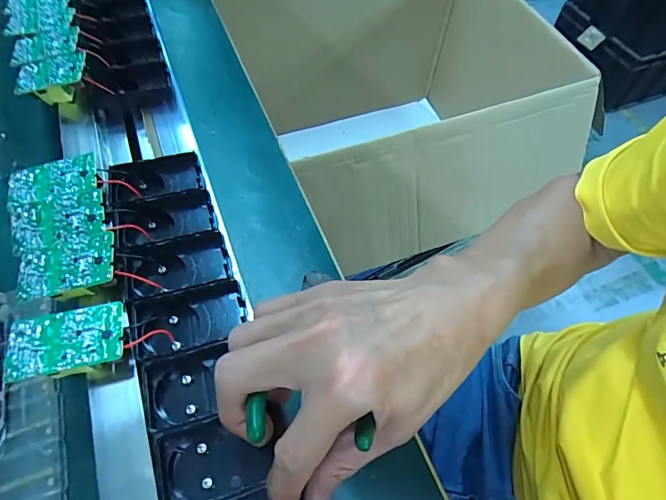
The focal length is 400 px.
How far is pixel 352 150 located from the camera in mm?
489

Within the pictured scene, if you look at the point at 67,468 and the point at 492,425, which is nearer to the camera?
the point at 67,468

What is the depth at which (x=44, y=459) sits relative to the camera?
27.0cm

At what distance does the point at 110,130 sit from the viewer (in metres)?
0.380

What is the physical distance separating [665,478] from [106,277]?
40.8 centimetres

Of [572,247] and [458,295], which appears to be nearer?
[458,295]

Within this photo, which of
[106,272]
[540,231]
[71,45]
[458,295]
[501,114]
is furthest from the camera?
[501,114]

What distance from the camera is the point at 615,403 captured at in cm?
34.0

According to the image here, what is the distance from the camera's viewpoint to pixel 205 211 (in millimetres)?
321

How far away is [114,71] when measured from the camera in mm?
386

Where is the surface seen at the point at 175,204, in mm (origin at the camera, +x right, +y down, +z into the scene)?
(-125, -36, 316)

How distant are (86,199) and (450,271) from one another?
251 mm

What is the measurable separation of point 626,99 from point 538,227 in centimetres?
176.3

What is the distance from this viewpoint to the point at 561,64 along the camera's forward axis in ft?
3.595

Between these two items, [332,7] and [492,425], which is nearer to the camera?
[492,425]

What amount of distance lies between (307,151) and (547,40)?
26.81 inches

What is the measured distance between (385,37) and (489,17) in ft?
0.810

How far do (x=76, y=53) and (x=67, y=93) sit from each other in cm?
3.7

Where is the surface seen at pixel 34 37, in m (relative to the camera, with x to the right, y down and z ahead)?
(-0.291, -0.207, 0.389)

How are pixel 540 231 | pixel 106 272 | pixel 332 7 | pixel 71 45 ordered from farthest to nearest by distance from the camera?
1. pixel 332 7
2. pixel 71 45
3. pixel 540 231
4. pixel 106 272

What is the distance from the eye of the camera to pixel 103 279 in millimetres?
253

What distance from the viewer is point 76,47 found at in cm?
37.3

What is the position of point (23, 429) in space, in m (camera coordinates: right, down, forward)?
(-0.219, 0.127, 0.280)
